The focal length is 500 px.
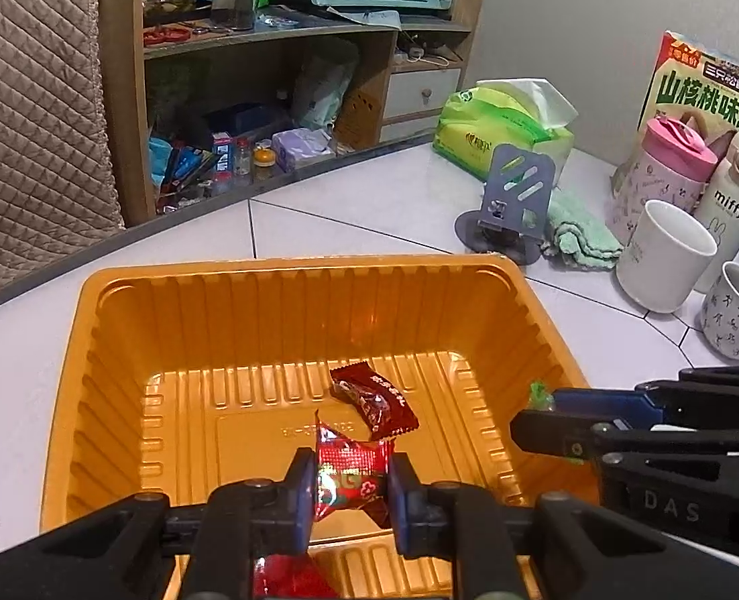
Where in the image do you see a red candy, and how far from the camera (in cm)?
(350,476), 13.6 cm

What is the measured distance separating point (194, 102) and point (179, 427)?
1.095 meters

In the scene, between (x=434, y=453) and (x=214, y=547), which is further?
(x=434, y=453)

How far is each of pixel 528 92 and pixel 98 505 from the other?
0.545 m

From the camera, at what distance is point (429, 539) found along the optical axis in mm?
94

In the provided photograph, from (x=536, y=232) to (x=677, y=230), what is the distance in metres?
0.162

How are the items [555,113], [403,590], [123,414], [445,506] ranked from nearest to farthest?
[445,506] → [403,590] → [123,414] → [555,113]

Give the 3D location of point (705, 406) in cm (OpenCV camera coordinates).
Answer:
(14.6, 4.3, 17.7)

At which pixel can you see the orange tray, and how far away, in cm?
[540, 312], 29.7 cm

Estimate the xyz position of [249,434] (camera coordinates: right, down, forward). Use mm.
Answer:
(-70, 77, 277)

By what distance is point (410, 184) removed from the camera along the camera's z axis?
530 millimetres

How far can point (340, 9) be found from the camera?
973mm

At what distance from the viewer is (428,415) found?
307 mm

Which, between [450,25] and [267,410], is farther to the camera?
[450,25]

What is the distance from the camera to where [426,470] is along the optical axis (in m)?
0.275

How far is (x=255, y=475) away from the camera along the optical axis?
0.844 ft

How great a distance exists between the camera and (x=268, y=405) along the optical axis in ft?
0.964

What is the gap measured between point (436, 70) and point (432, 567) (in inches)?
48.06

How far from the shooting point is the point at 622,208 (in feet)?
1.680
